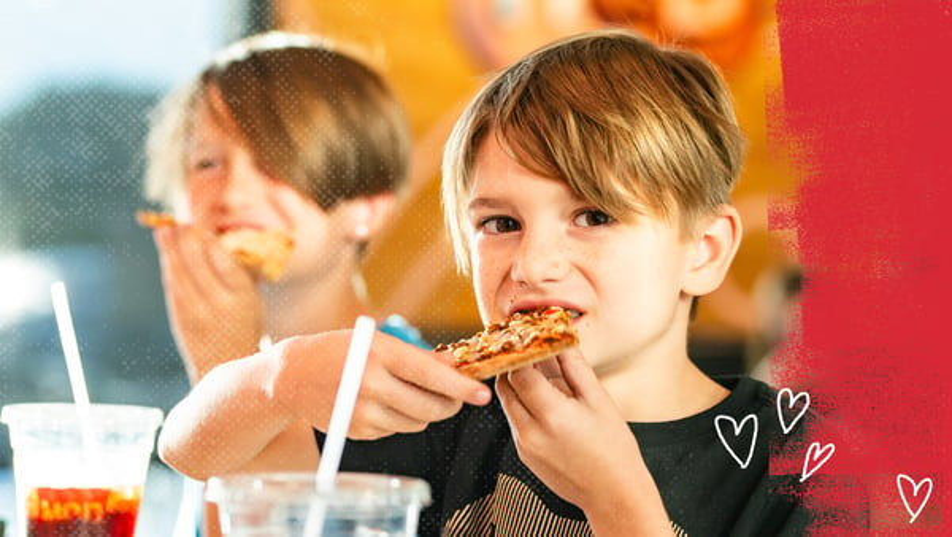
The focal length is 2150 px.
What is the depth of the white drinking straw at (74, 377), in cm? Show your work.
Opposite edges: (56, 281), (94, 457)
Physical size ≈ 9.3 cm
Size in the image = √((94 − 56)² + (457 − 281)²) = 180 px
Depth = focal length × physical size ÷ size in the image = 2150 × 9.3 ÷ 180 = 111.1 cm
